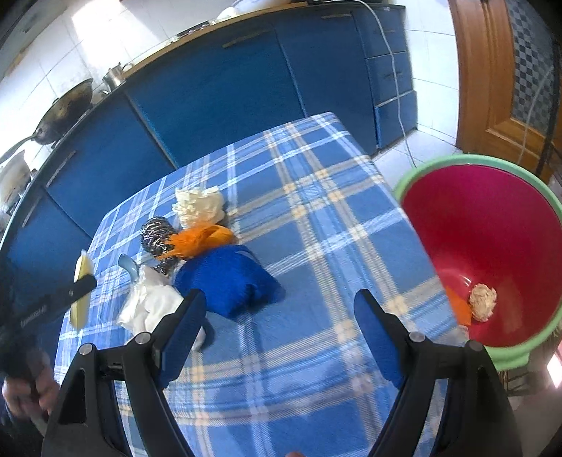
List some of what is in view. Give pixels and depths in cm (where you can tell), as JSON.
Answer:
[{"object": "paper wad", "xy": [483, 301]}, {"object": "blue cloth", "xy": [229, 283], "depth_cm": 14.7}, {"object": "orange scrap", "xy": [457, 304], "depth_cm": 27.9}]

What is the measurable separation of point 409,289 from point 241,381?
130mm

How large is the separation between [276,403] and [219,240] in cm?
13.8

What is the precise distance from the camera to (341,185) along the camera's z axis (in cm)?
21.2

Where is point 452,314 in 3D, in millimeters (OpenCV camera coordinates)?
(109, 54, 104)

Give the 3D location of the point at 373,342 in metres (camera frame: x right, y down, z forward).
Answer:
(0.040, 0.049, 0.081)

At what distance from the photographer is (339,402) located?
0.098m

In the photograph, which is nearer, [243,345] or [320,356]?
[320,356]

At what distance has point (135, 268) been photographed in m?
0.231

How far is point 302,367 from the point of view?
0.122 metres

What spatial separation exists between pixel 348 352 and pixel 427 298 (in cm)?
6.3

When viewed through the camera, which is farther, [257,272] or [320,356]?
[257,272]

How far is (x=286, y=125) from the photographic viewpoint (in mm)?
346

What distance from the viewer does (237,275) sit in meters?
0.148

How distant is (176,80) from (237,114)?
0.219m

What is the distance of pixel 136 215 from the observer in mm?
348

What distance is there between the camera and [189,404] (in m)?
0.121
